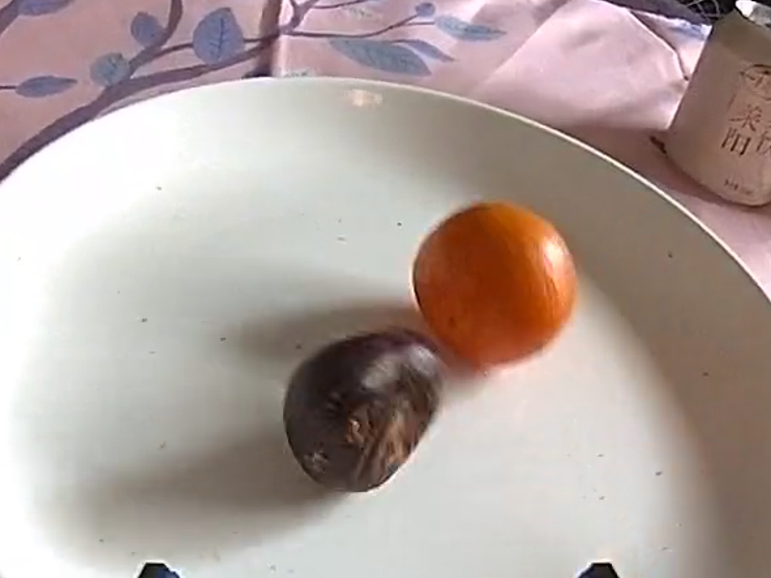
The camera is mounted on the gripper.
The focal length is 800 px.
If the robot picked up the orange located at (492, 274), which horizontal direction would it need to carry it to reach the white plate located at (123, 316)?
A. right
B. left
B
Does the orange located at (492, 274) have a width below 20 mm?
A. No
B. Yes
A
